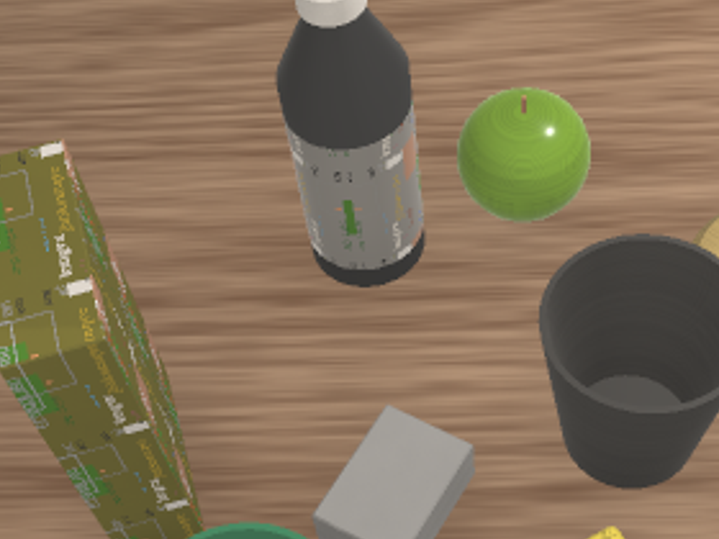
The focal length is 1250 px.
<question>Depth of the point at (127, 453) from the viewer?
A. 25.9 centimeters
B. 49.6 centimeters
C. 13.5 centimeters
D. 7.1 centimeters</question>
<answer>B.</answer>
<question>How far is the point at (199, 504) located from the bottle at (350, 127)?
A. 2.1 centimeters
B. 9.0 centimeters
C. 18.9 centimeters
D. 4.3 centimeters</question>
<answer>C.</answer>
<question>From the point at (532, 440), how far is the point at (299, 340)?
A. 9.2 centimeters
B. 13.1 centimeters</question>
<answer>B.</answer>
